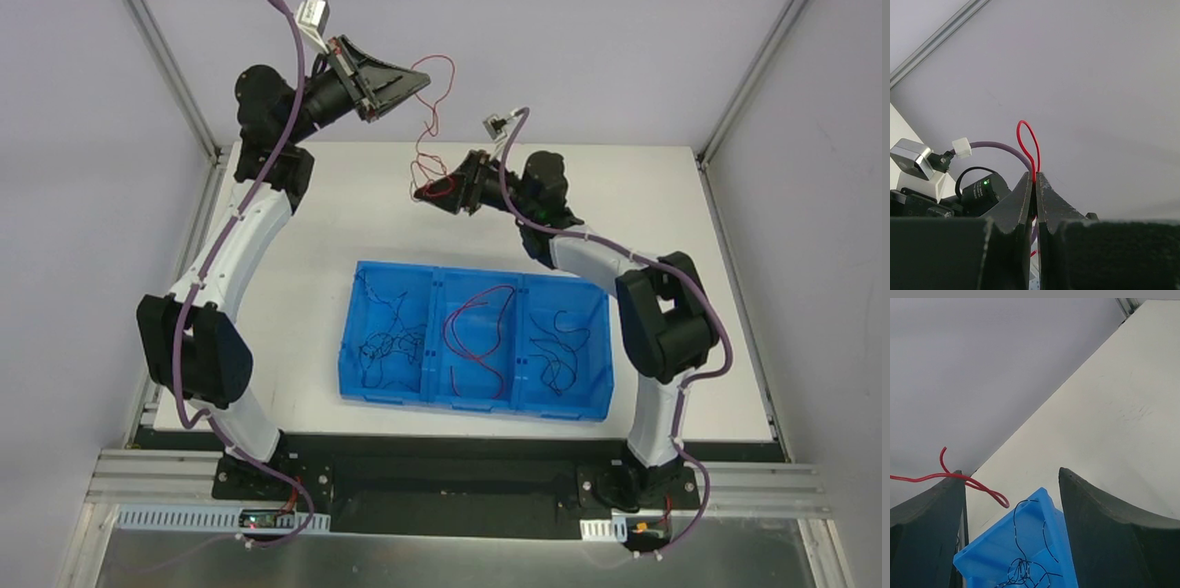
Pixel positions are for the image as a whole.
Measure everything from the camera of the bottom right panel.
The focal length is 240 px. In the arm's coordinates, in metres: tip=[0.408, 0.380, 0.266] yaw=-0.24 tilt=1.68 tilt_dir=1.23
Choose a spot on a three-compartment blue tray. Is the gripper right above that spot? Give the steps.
Three-compartment blue tray: pixel (984, 557)
Going straight down, the gripper lands at: (1159, 577)
Error right in the picture: about -0.230 m
Error up in the picture: about 0.064 m
Picture right, in the arm's axes = (cos(yaw), sin(yaw)) = (cos(-0.24), sin(-0.24)) = (0.971, -0.238)
Picture up, in the arm's axes = (-sin(yaw), cos(yaw)) = (0.238, 0.971)
Move = error right * picture right + error up * picture up = -0.230 * (0.971, -0.238) + 0.064 * (0.238, 0.971) = (-0.208, 0.117) m
Target = tip + move = (0.408, 0.380) + (-0.208, 0.117) = (0.200, 0.497) m
Distance to move = sqrt((-0.208)^2 + 0.117^2) = 0.239 m
Lined up (within 0.02 m)? 0.239 >= 0.02, so no
